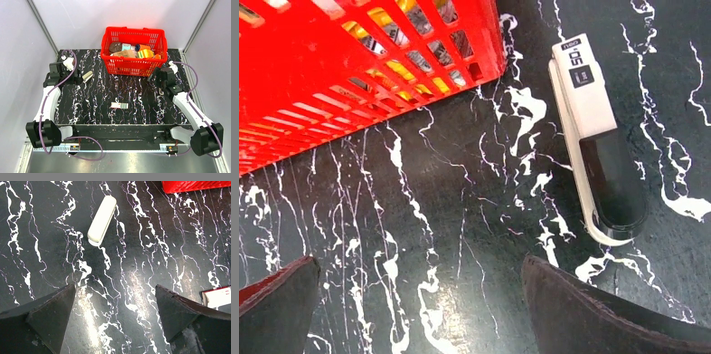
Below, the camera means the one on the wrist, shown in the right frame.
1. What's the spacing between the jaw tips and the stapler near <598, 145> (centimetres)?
14.6 cm
